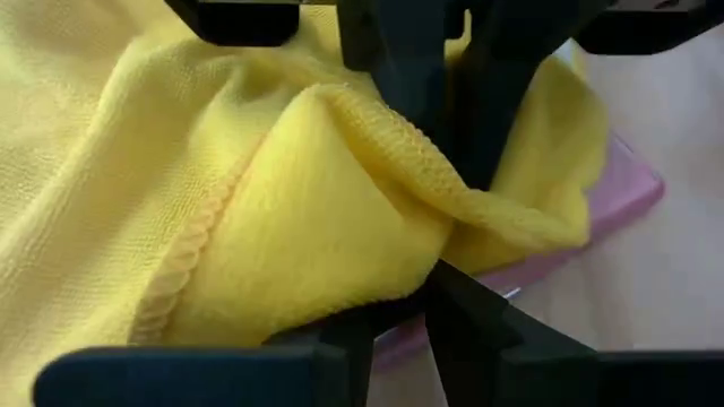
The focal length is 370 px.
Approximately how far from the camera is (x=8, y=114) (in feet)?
0.492

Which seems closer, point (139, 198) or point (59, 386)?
point (59, 386)

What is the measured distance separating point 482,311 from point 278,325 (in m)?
0.041

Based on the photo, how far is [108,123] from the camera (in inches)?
5.39

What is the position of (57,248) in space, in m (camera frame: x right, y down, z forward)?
(-0.102, 0.013, 0.120)

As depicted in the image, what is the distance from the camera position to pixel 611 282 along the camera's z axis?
0.489 feet

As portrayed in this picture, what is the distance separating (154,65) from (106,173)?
4.8cm

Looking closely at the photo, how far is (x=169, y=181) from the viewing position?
13.4cm

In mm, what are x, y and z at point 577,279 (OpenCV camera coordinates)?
(86, 29, 147)

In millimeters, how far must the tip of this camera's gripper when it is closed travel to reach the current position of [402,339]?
27

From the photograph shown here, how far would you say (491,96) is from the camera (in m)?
0.101

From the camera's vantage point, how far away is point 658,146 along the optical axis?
0.190 metres

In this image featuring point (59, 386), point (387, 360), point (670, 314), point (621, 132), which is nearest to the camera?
point (59, 386)

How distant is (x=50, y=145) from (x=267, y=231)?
0.131 m

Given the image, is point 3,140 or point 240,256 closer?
point 240,256

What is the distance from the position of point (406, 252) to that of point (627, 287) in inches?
4.61

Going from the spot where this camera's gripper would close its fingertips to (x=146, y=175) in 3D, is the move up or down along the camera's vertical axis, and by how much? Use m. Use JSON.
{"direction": "up", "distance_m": 0.031}

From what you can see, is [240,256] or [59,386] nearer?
[59,386]

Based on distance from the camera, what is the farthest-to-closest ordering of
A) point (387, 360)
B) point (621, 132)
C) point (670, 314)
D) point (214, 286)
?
point (621, 132)
point (670, 314)
point (387, 360)
point (214, 286)

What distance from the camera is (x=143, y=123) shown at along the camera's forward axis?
14.1 cm

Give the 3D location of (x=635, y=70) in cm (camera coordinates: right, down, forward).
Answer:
(16.5, -8.4, 22.2)

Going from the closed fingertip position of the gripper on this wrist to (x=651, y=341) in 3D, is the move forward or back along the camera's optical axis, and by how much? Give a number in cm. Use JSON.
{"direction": "forward", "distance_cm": 2.9}

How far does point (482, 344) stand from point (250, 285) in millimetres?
45

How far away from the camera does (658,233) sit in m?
0.161

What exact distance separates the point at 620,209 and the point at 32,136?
252 millimetres

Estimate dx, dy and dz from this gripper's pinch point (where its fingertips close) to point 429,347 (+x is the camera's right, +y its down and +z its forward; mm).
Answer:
(11, 28, 13)

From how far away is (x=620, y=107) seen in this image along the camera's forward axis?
20.3 cm
